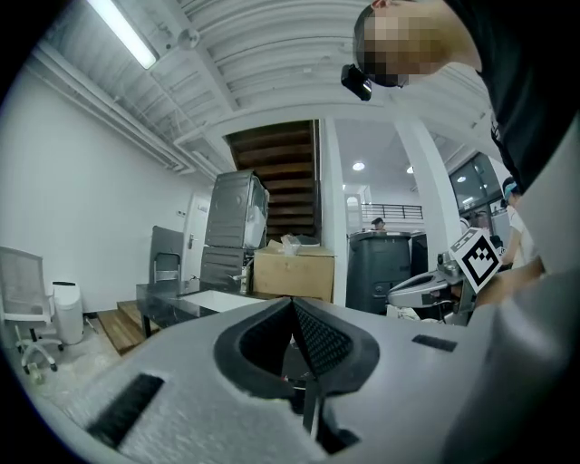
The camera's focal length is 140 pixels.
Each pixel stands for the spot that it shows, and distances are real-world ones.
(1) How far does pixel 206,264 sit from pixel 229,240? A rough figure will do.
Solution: About 0.4m
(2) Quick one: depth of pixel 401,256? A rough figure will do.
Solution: About 1.0m
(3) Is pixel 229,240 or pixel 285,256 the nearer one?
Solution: Pixel 285,256
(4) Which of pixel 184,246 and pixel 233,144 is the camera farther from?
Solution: Pixel 184,246
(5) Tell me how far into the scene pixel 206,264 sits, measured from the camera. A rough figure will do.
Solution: About 1.3m
